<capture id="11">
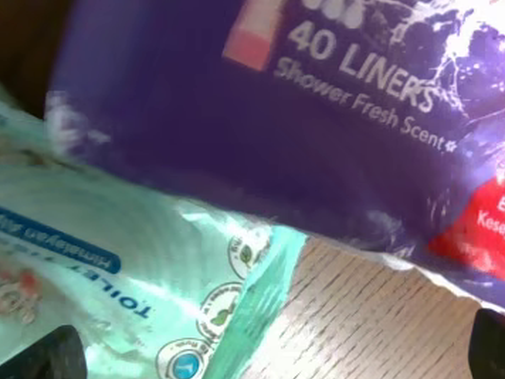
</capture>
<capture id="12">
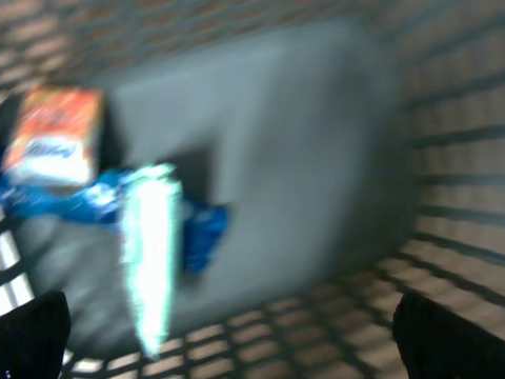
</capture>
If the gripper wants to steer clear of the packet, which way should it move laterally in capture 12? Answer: right
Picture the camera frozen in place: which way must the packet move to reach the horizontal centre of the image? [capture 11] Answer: left
